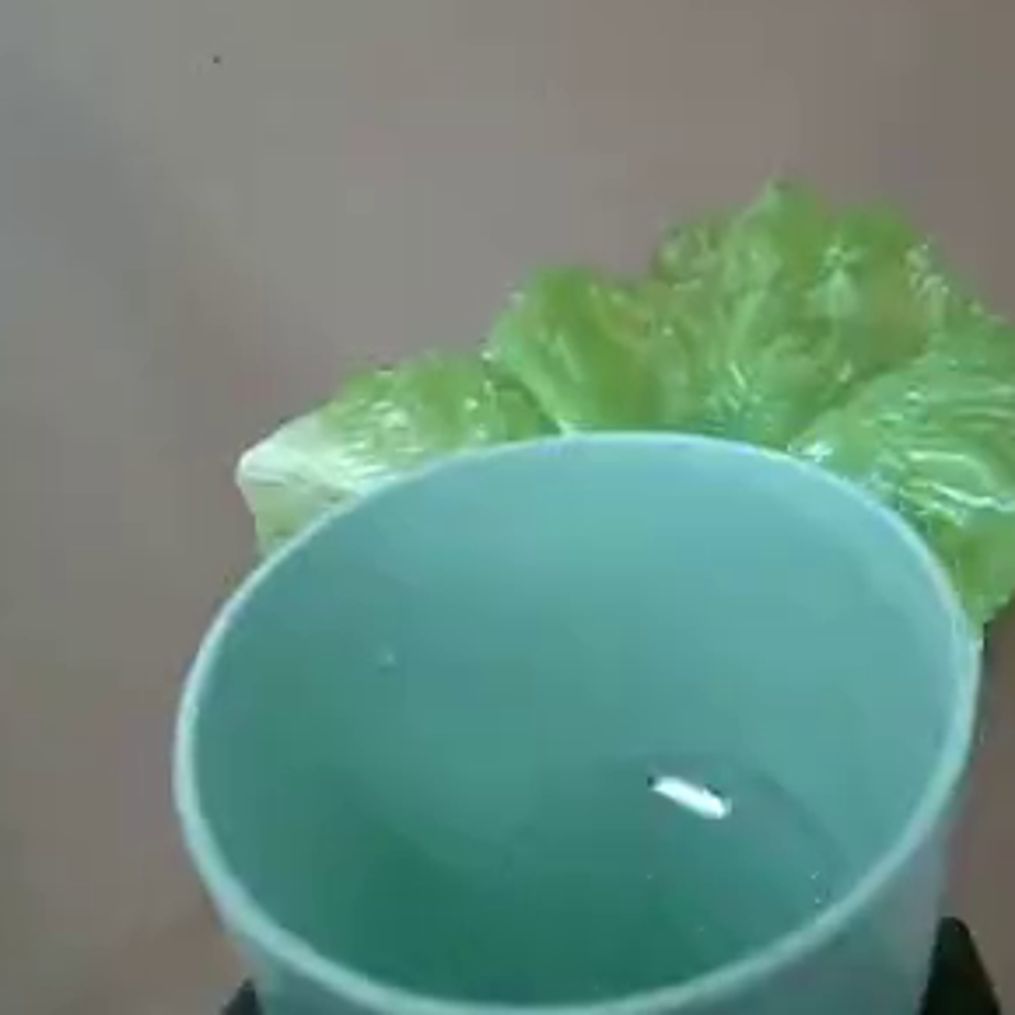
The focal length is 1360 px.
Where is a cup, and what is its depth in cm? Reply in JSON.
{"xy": [575, 743], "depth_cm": 14.7}
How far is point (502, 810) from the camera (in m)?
0.15
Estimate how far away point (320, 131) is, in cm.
42.6
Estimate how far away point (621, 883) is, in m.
0.16
